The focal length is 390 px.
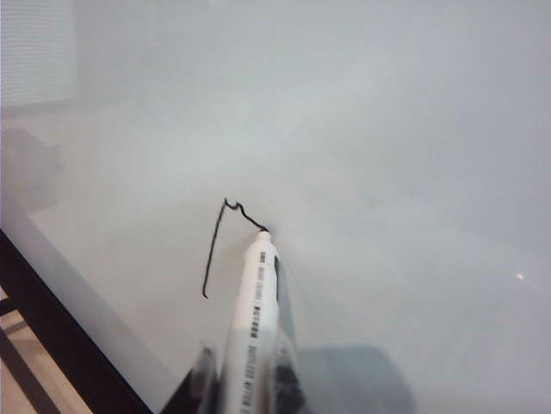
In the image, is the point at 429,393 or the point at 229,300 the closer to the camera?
the point at 429,393

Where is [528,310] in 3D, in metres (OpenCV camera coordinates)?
(0.076, 0.032, 0.121)

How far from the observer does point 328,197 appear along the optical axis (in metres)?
0.158

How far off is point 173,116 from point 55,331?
34.4 centimetres

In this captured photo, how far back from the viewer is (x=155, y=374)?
325mm

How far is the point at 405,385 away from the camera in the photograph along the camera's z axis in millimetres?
160

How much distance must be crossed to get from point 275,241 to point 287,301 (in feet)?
0.102

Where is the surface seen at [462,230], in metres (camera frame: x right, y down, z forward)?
(0.059, 0.008, 0.127)

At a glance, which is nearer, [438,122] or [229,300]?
[438,122]

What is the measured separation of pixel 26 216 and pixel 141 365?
0.240 m

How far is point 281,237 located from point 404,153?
0.239 feet

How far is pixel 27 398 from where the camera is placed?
0.818 m

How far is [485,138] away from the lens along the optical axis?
4.55 inches

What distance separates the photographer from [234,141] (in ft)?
0.608

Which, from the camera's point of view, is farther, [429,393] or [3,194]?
[3,194]

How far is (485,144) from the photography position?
4.56 inches

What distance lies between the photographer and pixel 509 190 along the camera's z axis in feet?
0.378
